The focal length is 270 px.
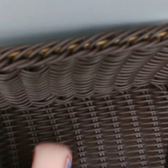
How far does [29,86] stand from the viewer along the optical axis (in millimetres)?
234

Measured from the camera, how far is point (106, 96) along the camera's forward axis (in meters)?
0.273

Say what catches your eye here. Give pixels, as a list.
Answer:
- tube [51, 165]

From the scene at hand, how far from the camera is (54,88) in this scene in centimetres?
24.8

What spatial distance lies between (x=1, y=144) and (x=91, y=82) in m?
0.102

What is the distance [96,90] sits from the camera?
0.265 meters

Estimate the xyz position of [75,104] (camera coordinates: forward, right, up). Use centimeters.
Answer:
(26.6, -0.8, -2.0)

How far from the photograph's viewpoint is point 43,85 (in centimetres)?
23.9

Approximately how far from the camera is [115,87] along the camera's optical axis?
26.8 centimetres

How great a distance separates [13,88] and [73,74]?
53 mm

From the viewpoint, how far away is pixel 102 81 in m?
0.253

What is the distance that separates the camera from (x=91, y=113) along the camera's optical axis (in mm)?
267

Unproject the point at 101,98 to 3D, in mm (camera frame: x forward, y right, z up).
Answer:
(273, 18, -14)
